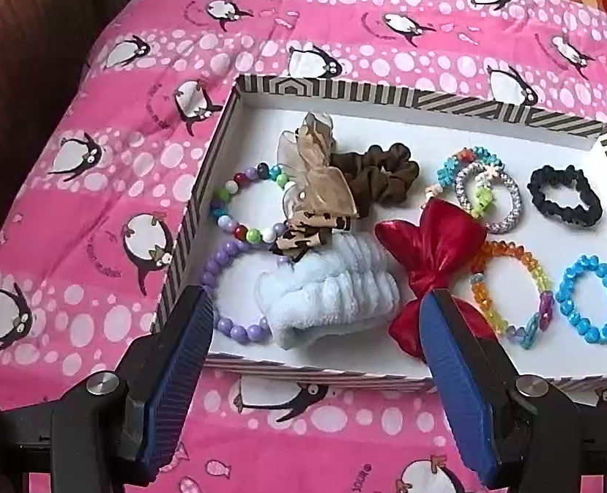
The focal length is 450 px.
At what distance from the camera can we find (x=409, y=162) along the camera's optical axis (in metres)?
0.311

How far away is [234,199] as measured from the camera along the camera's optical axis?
1.038 ft

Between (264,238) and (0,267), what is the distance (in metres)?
0.196

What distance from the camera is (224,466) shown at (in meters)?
0.224

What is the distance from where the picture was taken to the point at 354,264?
9.34 inches

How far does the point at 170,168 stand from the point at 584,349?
0.325m

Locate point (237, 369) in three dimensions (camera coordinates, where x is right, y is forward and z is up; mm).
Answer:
(-36, 242, -68)

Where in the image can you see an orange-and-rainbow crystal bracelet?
(510, 291)

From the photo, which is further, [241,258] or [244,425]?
[241,258]

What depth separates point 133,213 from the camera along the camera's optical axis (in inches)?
12.08

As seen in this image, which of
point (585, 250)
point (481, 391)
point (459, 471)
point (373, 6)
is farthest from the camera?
point (373, 6)

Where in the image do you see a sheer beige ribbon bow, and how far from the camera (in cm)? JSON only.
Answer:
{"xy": [316, 170], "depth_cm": 27.4}

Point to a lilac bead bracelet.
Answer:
[224,291]

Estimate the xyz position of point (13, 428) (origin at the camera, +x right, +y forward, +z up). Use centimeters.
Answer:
(-5.7, 7.1, -3.8)

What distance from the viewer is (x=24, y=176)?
19.12 inches

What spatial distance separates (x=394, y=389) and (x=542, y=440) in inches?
7.09

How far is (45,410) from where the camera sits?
0.251 ft

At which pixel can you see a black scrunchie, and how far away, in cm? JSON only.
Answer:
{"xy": [565, 195], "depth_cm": 32.2}

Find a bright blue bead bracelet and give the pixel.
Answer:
(591,298)

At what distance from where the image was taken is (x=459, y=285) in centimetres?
28.1

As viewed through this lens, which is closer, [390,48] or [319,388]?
[319,388]

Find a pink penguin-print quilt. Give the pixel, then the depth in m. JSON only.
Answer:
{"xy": [320, 452], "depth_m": 0.229}

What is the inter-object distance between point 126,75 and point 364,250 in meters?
0.281
